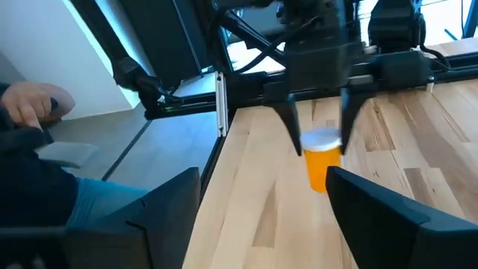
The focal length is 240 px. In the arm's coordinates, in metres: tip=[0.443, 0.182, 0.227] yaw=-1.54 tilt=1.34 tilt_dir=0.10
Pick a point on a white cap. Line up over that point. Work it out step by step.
White cap: at (321, 139)
Where the gripper would land: below the picture
Error right in the picture: about 0.049 m
Error up in the picture: about 0.129 m
Picture right, in the arm's axes = (cos(yaw), sin(yaw)) = (cos(-1.54), sin(-1.54)) = (0.031, -1.000)
Picture up, in the arm's axes = (-sin(yaw), cos(yaw)) = (1.000, 0.031)
Move = error right * picture right + error up * picture up = 0.049 * (0.031, -1.000) + 0.129 * (1.000, 0.031) = (0.131, -0.045) m
New position = tip + move = (0.443, 0.182) + (0.131, -0.045) = (0.574, 0.137) m
Length of the move = sqrt(0.131^2 + (-0.045)^2) = 0.139 m
Lined up to begin with (within 0.02 m)? 0.139 >= 0.02, so no
